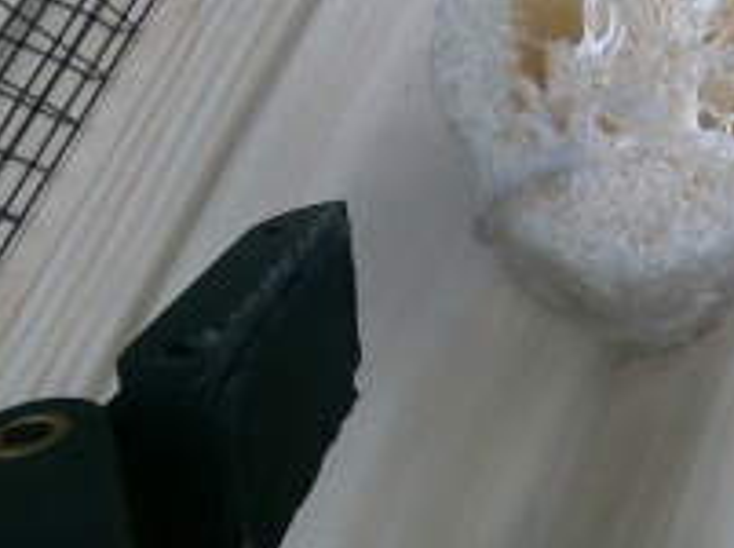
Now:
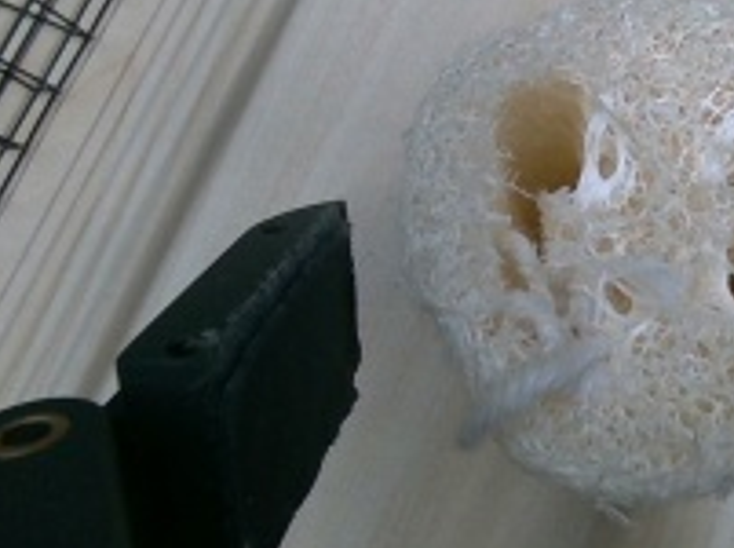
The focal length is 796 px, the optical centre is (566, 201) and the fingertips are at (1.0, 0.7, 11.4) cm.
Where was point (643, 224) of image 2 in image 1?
[629, 69]
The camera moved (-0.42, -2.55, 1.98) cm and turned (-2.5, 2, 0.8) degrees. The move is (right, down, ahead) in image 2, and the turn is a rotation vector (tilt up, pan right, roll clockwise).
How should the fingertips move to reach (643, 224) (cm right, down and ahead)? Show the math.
In image 1: (629, 69)
Lens distortion: small
Without the rotation = (629, 69) rotated by (2.5, -2, -0.8) degrees = (599, 33)
Parallax in y = 33 - 224 = -191 px
Pixels from centre = 33 - 201 = -168 px
Depth = (focal length * move down - pixels from centre * move ahead) / parallax = (796 * (-2.55) - (-168) * 1.98) / (-191) = (-2029.8 - (-332.64)) / (-191) = -1697.16 / (-191) = 8.9 cm
Right of the camera = (x - centre x) * depth / focal length = (643 - 566) * 8.9 / 796 = 0.9 cm
Down from the camera = (y - centre y) * depth / focal length = (224 - 201) * 8.9 / 796 = 0.3 cm
Offset = (right, down, depth) - fingertips = (0.9, 0.3, 8.9) - (1.0, 0.7, 11.4) = (-0.1, -0.4, -2.5) cm
Between the fingers? maybe
